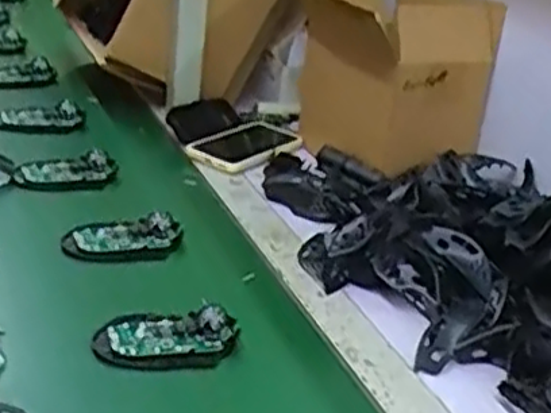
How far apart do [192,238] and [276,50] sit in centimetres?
47.0

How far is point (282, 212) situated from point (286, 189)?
3.8 cm

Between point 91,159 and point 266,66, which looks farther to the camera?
point 266,66

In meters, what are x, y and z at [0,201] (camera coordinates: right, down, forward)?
(-0.299, -0.005, 0.912)

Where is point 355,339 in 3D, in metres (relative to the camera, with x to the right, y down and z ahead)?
(0.070, 0.116, 0.732)

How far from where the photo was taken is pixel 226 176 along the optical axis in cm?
101.1

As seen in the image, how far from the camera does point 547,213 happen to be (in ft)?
2.606

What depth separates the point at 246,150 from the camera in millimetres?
1198

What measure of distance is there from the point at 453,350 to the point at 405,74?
0.338 m

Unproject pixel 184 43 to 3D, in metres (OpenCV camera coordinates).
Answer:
(-0.120, -0.214, 1.110)

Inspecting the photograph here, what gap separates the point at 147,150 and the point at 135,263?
1.015 ft

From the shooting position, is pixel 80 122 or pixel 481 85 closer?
pixel 481 85

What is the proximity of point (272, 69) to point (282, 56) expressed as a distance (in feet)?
0.083

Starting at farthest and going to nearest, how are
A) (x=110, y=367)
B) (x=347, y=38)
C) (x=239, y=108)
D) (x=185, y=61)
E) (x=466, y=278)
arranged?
1. (x=239, y=108)
2. (x=185, y=61)
3. (x=347, y=38)
4. (x=466, y=278)
5. (x=110, y=367)

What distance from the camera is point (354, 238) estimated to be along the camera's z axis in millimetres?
835

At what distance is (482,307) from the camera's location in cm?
75.9

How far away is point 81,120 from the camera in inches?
44.91

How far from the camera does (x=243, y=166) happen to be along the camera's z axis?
1048mm

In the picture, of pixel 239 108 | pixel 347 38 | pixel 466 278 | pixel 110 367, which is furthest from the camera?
pixel 239 108

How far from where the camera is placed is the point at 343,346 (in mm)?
720

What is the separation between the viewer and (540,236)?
78.2 cm

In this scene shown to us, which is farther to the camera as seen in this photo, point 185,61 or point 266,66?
point 266,66

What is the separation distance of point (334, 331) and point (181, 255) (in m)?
0.184
